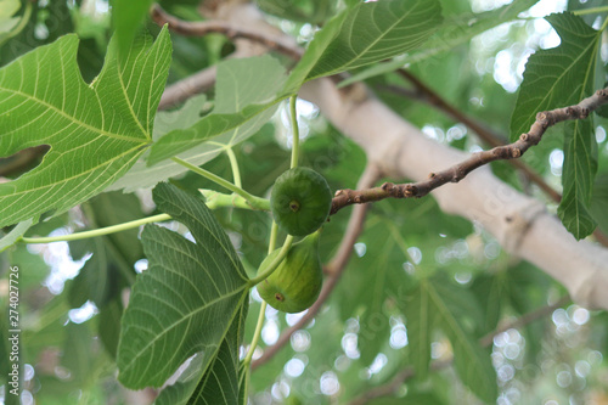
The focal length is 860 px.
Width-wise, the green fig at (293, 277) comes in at three centimetres.
